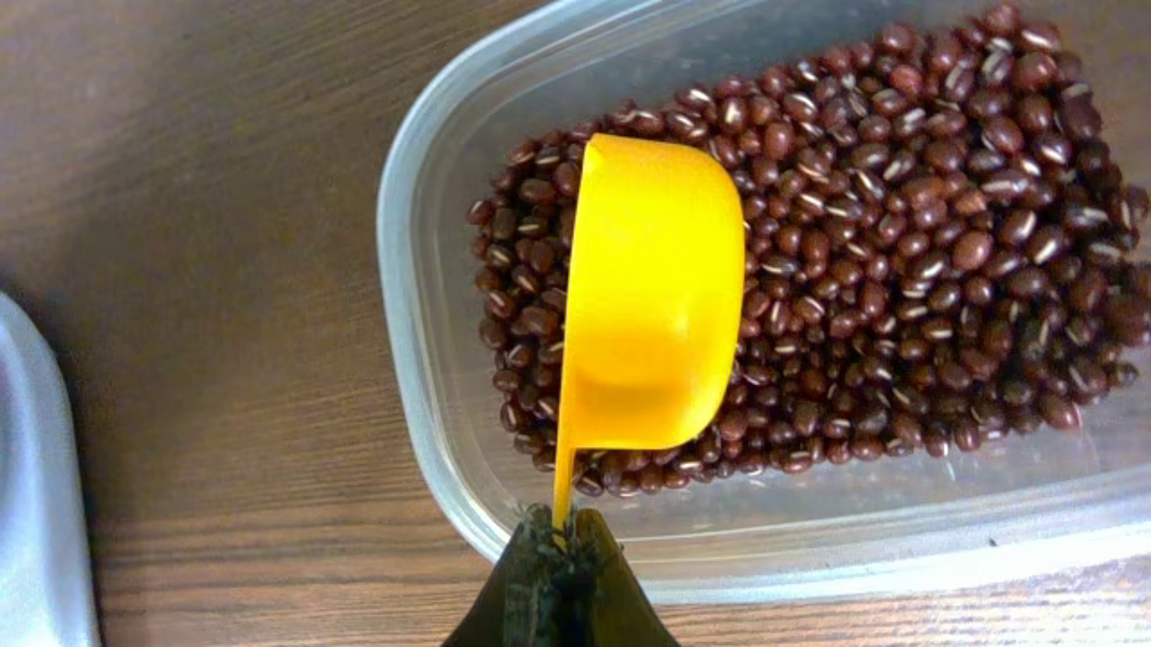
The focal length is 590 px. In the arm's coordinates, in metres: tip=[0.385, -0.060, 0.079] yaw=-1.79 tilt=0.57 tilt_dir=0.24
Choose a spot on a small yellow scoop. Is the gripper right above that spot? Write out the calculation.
Small yellow scoop: at (657, 241)
Spot straight below the gripper: (625, 480)
Error right in the picture ~ 0.012 m
Error up in the picture ~ 0.051 m
Picture right, in the arm's axes = (cos(yaw), sin(yaw)) = (cos(-1.79), sin(-1.79)) = (-0.217, -0.976)
Picture up, in the arm's axes = (-sin(yaw), cos(yaw)) = (0.976, -0.217)
Move = error right * picture right + error up * picture up = 0.012 * (-0.217, -0.976) + 0.051 * (0.976, -0.217) = (0.047, -0.023) m
New position = tip + move = (0.385, -0.060) + (0.047, -0.023) = (0.432, -0.083) m
Distance to move = sqrt(0.047**2 + (-0.023)**2) = 0.052 m
Lined up (within 0.02 m)? 0.052 >= 0.02, so no
